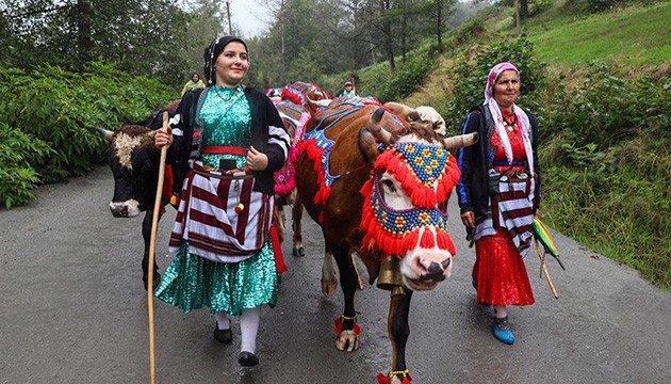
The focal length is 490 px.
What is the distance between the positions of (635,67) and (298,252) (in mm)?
7434

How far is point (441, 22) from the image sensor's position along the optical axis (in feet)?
95.1

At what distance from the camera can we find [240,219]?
318 cm

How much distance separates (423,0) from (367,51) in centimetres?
1714

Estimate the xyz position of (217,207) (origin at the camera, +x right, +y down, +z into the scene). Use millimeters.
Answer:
(-756, 99, 3141)

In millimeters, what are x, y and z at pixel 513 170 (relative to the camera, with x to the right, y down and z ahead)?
(1403, -172, 3846)

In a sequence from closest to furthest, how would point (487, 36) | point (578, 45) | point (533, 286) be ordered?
point (533, 286) < point (578, 45) < point (487, 36)

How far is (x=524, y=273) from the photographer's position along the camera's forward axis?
3.99 m

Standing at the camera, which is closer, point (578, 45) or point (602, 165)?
point (602, 165)

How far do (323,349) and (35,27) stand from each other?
16460 mm

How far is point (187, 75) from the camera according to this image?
21250 mm

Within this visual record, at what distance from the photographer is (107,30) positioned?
16.8 meters

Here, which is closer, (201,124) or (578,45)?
(201,124)

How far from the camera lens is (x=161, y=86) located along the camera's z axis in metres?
17.8

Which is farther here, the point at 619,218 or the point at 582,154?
the point at 582,154

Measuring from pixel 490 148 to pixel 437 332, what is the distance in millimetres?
1559

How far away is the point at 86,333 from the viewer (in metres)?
3.86

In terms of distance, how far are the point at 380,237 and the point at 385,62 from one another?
42.5 m

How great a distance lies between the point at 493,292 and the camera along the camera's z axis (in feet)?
13.0

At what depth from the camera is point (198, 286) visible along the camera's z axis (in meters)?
3.41

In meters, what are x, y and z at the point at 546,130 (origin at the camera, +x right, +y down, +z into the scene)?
(3.60, -1.04, 8.32)

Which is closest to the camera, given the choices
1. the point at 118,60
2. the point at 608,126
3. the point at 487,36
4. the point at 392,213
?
the point at 392,213

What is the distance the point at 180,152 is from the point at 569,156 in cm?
636
